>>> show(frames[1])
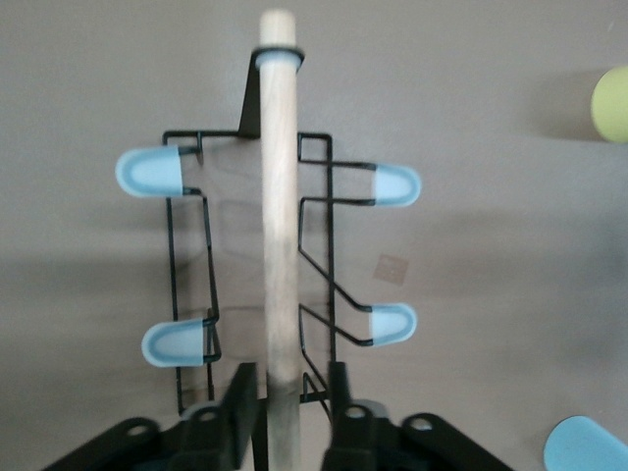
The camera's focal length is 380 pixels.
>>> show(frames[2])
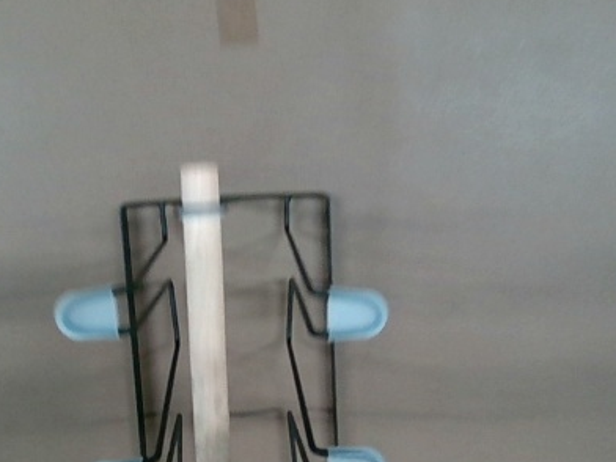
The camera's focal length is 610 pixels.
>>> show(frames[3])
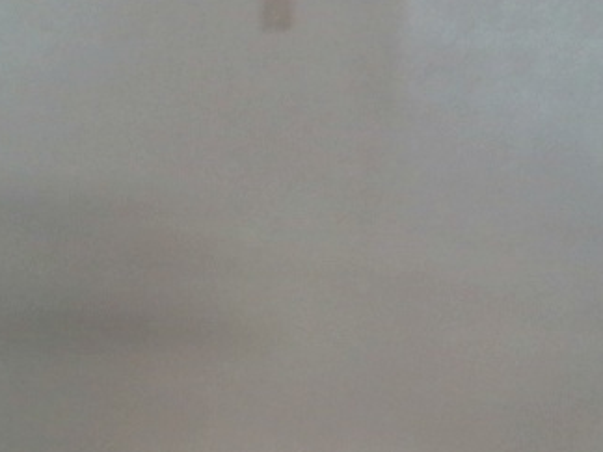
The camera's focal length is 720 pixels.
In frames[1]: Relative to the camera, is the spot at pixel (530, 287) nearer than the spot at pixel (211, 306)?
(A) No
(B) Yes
(A)

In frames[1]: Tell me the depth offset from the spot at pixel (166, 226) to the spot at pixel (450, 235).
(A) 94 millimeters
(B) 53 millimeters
(B)

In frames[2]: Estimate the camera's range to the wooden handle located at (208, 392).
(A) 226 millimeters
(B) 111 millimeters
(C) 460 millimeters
(A)

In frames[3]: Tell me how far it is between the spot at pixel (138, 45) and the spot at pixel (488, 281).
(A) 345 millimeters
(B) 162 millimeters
(A)

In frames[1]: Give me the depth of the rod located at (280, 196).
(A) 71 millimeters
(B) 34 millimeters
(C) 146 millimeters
(C)

